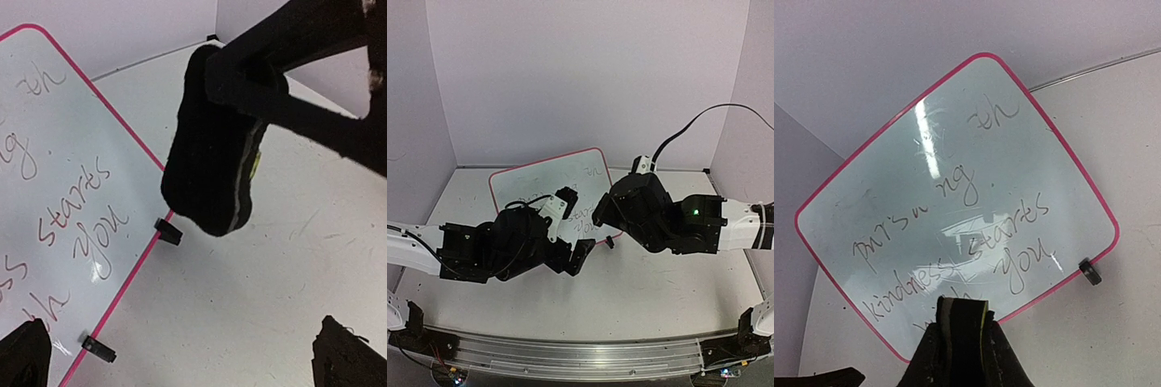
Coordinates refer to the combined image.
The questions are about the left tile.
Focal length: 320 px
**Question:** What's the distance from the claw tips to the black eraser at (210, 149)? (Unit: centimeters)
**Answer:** 6.8 cm.

